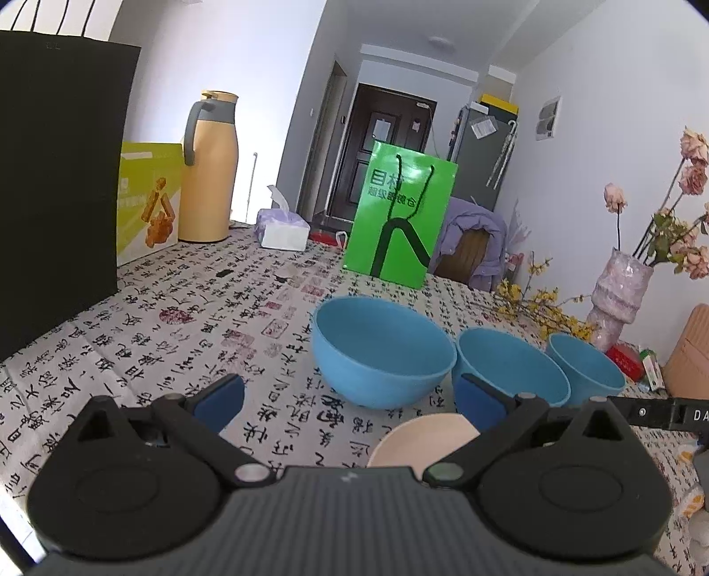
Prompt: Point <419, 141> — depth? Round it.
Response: I'd estimate 465 centimeters.

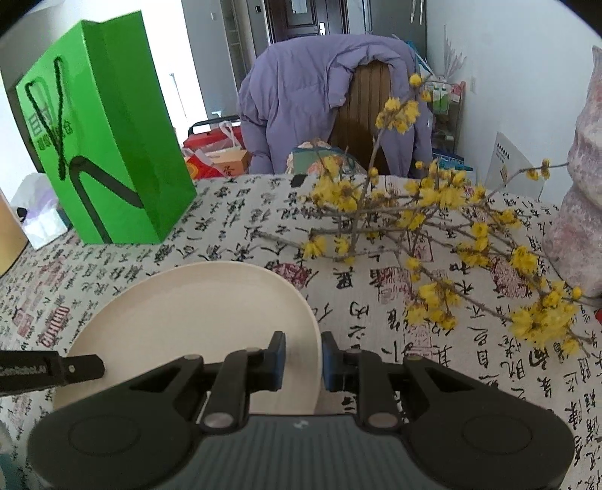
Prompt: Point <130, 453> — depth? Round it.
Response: I'd estimate 4 centimeters.

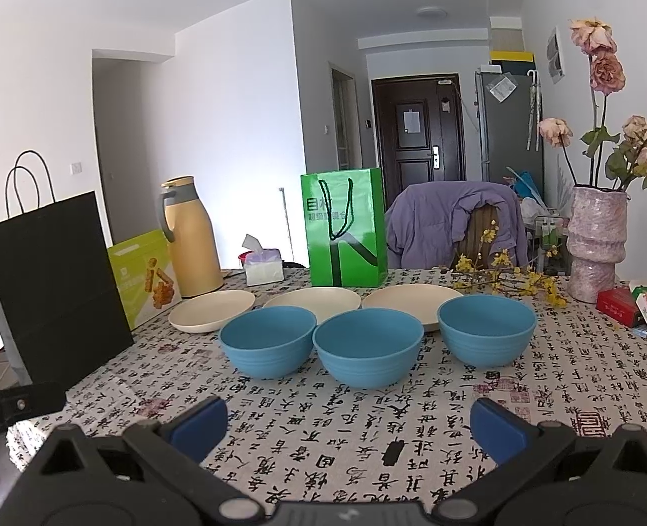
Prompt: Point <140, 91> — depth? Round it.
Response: I'd estimate 365 centimeters.

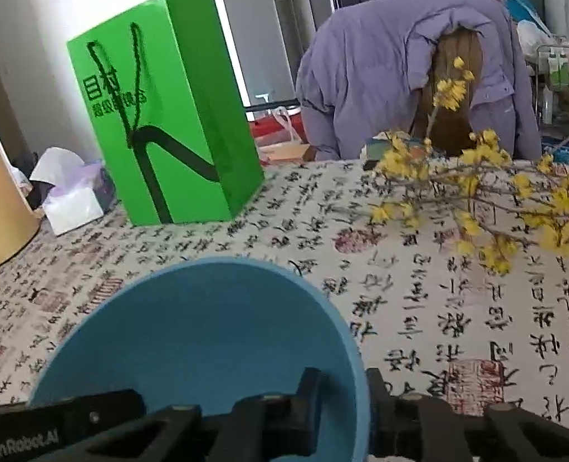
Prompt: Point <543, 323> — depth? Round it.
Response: I'd estimate 26 centimeters.

